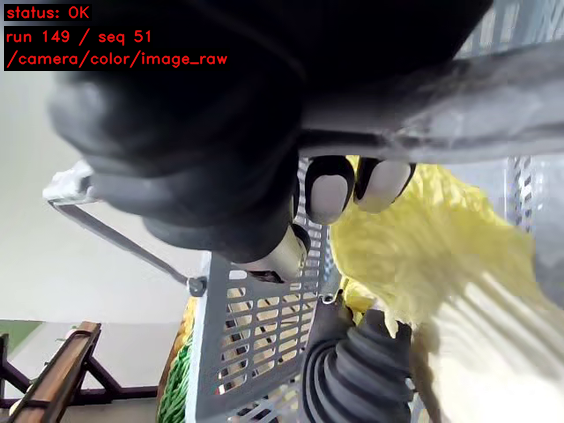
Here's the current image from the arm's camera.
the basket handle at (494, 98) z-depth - 2.1 inches
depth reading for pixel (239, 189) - 2.4 inches
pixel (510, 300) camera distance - 5.1 inches
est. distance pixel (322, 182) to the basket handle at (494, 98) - 1.9 inches
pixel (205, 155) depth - 2.0 inches
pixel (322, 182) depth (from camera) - 3.6 inches
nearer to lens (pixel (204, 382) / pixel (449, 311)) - Pixel (449, 311)
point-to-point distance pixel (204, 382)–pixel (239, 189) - 8.2 inches
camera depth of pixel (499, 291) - 5.3 inches
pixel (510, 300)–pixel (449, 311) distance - 1.1 inches
